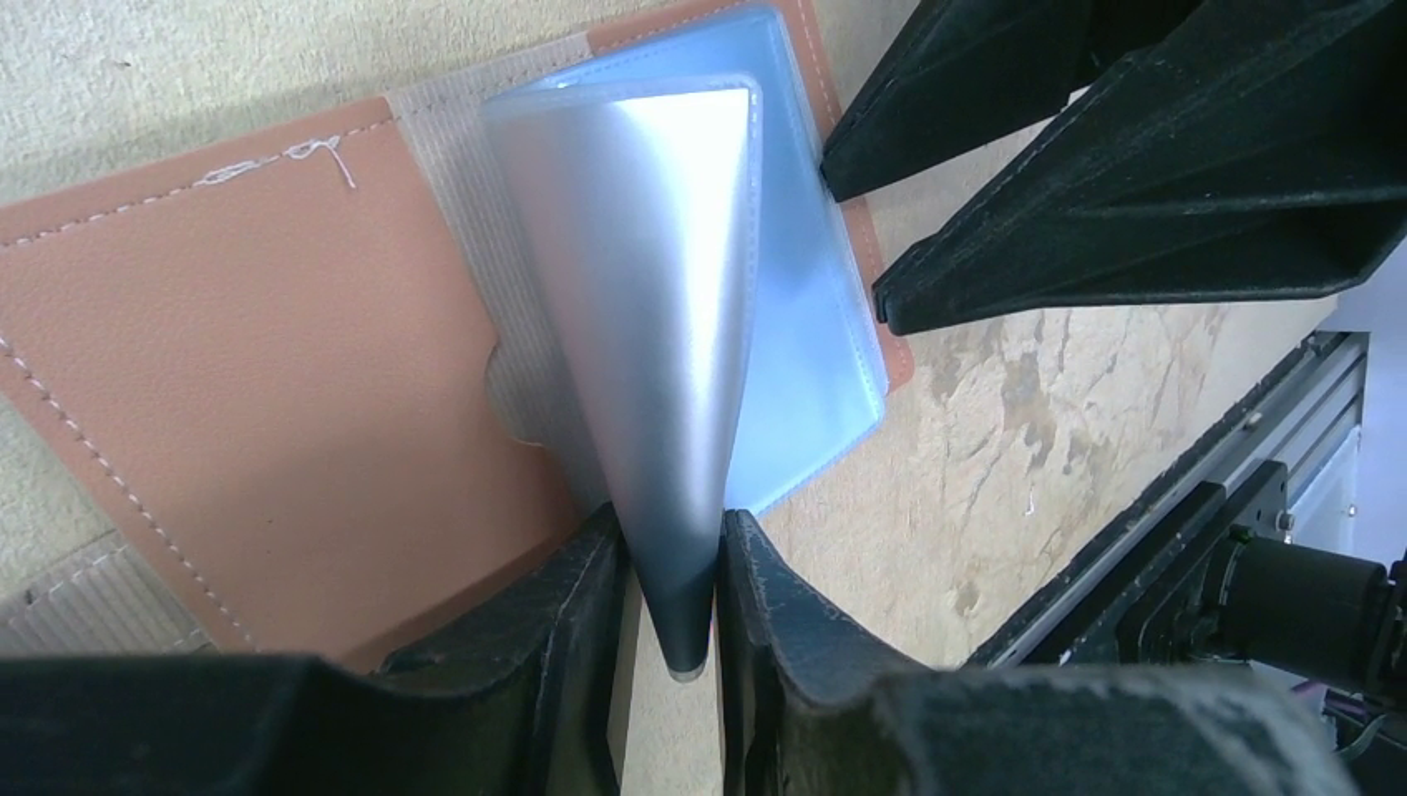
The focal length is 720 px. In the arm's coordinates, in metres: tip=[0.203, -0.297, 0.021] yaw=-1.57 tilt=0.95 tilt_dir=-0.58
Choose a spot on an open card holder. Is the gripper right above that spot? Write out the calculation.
Open card holder: at (251, 383)
Where the gripper would land: (642, 507)
Gap right in the picture ≈ -0.073 m
Gap up in the picture ≈ 0.031 m
Picture right, in the arm's axes = (cos(yaw), sin(yaw)) = (cos(-1.57), sin(-1.57)) = (0.001, -1.000)
Picture up, in the arm's axes = (-sin(yaw), cos(yaw)) = (1.000, 0.001)
Move = gap right × picture right + gap up × picture up = -0.073 × (0.001, -1.000) + 0.031 × (1.000, 0.001) = (0.031, 0.073) m
Target = tip + move = (0.203, -0.297) + (0.031, 0.073) = (0.234, -0.224) m
Length of the move = √(0.031² + 0.073²) = 0.079 m
Lined up (within 0.02 m)? 0.079 ≥ 0.02, so no
